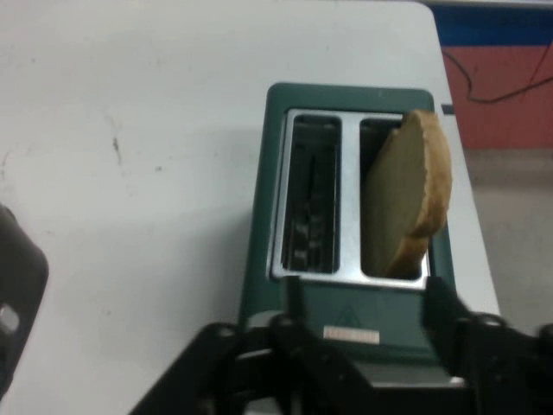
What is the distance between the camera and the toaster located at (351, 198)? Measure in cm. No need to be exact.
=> ~34 cm
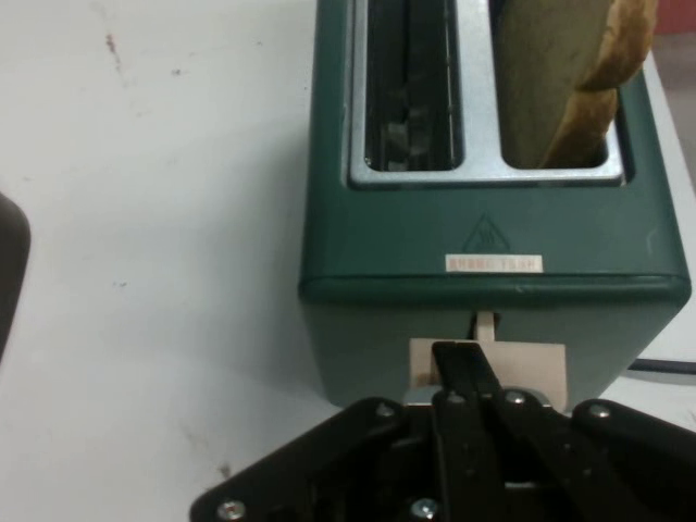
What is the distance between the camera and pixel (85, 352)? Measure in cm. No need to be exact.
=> ~38 cm
